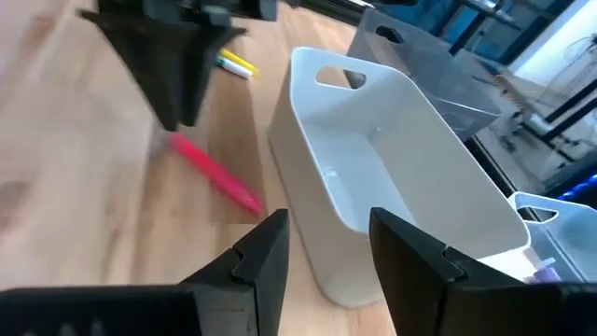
### Are my finger tips less than 40cm off from the white bin at 369,152?
Yes

### Are my finger tips less than 20cm off from the pink marker at 216,173?
Yes

### Are my finger tips less than 40cm off from the yellow marker at 233,59?
Yes

